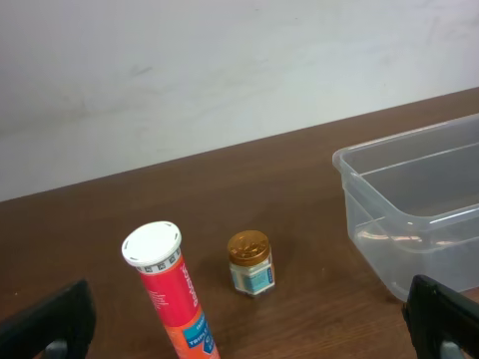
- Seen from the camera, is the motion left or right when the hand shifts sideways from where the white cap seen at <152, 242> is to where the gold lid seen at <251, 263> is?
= right
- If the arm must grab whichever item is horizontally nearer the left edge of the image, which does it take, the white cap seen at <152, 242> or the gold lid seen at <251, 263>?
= the white cap
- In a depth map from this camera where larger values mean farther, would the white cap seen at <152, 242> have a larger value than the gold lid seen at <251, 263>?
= no
